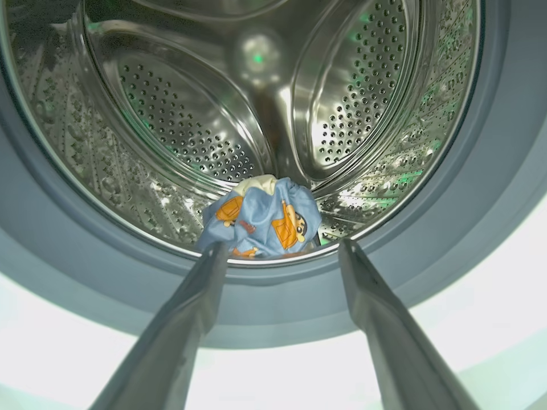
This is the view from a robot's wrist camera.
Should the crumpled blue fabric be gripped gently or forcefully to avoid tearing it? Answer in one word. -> Gently
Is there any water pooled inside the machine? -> No, none is visible.
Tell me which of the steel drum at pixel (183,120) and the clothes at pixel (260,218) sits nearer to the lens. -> clothes
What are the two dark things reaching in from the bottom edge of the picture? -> They are the dark fingers of a gripper.
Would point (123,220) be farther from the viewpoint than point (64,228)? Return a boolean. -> True
